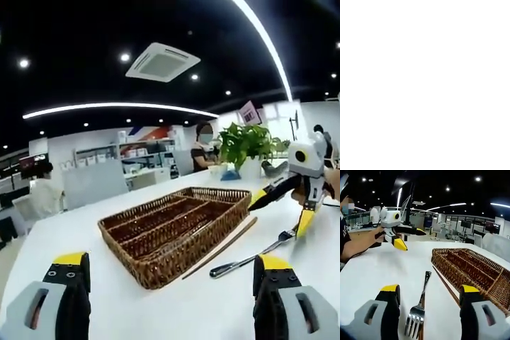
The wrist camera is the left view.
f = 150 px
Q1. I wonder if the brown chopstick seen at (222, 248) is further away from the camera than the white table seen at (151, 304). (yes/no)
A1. yes

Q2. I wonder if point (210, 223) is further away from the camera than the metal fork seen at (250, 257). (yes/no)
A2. yes

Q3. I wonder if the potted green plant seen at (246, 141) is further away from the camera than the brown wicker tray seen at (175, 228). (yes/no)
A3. yes

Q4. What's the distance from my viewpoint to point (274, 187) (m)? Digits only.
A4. 0.225

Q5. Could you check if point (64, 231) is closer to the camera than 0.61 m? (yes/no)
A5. yes

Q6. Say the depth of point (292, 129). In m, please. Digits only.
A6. 2.113

